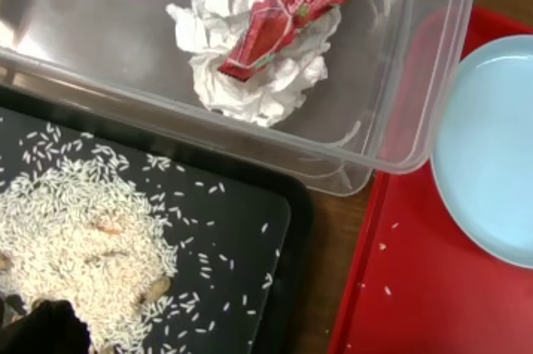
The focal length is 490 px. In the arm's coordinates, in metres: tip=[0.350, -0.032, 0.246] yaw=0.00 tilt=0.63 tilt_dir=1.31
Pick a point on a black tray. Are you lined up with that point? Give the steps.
Black tray: pixel (250, 289)
Spot straight below the gripper: (248, 256)
Error right in the image ≈ 0.002 m
Error up in the image ≈ -0.023 m
Image right, in the arm's axes = (cos(yaw), sin(yaw)) = (cos(0.00), sin(0.00)) = (1.000, 0.000)
Image up, in the arm's axes = (-sin(yaw), cos(yaw)) = (0.000, 1.000)
Move = error right * image right + error up * image up = 0.002 * (1.000, 0.000) + (-0.023) * (0.000, 1.000) = (0.002, -0.023) m
New position = tip + move = (0.350, -0.032) + (0.002, -0.023) = (0.352, -0.055) m
Length of the move = sqrt(0.002^2 + (-0.023)^2) = 0.023 m
Lined up (within 0.02 m)? 0.023 >= 0.02, so no
